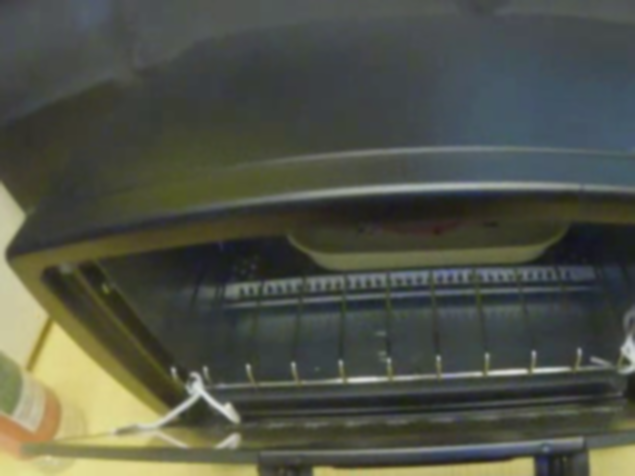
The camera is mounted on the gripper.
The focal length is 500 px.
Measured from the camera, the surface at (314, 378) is 0.24 metres away.
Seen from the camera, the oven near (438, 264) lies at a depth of 0.26 metres.
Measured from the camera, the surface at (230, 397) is 0.24 metres away.
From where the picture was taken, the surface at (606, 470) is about 0.20 metres away.
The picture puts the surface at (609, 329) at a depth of 0.21 metres.
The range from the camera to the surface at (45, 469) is 0.28 metres.
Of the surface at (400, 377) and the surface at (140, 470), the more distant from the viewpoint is the surface at (140, 470).
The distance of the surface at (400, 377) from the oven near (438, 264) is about 0.07 metres.
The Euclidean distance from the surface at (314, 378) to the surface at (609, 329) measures 0.15 metres.
